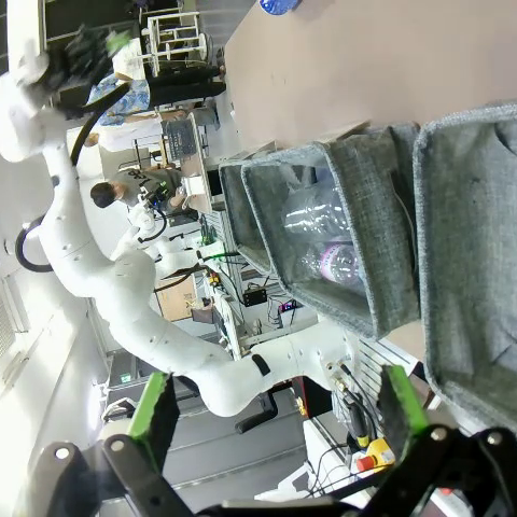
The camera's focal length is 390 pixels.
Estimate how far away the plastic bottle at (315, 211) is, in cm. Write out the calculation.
Actual size ≈ 8.2 cm
Edges: (314, 185), (318, 241)
Size in pixels = sqrt((318 - 314)^2 + (241 - 185)^2) = 56 px
Depth = focal length * actual size / size in pixels = 390 * 8.2 / 56 = 57.1 cm
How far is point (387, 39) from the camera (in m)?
0.357
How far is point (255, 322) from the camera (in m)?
2.470
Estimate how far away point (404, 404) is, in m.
0.109
